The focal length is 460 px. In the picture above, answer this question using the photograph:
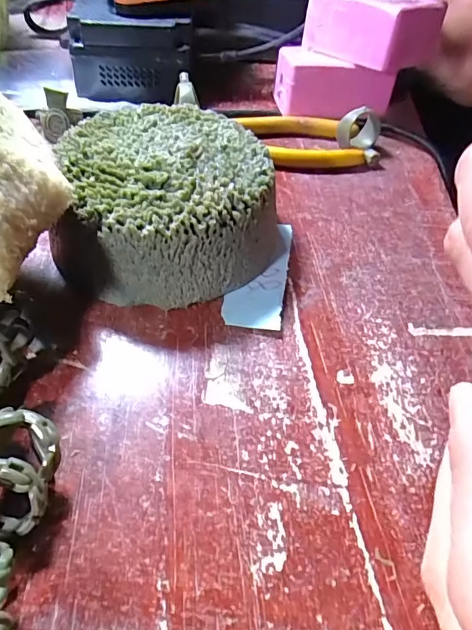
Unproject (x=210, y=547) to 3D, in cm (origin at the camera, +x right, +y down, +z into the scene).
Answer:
(-0.8, 7.2, 14.2)

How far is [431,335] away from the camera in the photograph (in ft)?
0.678

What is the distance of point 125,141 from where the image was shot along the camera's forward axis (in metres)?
0.209

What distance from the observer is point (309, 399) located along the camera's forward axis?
180 millimetres

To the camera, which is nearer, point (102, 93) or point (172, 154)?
point (172, 154)

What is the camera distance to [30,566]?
134 mm

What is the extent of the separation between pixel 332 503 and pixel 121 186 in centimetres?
14.4

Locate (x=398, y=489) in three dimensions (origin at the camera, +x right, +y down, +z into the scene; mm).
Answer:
(55, 59, 160)

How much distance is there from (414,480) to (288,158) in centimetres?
19.3

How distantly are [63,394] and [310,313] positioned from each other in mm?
111

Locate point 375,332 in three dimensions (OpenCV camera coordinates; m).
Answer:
(0.060, 0.008, 0.205)

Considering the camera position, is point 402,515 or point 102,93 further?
point 102,93

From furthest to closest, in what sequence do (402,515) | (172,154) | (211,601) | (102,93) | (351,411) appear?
(102,93) → (172,154) → (351,411) → (402,515) → (211,601)

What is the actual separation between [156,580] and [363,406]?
9.6 cm

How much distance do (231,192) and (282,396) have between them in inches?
3.34

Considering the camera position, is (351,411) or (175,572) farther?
(351,411)

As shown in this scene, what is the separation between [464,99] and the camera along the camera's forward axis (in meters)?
0.385

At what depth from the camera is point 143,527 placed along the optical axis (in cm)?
14.4

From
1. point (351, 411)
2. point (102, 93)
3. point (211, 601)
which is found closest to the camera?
point (211, 601)

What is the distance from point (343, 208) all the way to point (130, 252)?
13.4cm

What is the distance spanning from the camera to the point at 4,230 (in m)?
0.148

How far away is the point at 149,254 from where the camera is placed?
0.184m

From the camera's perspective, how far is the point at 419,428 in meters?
0.176
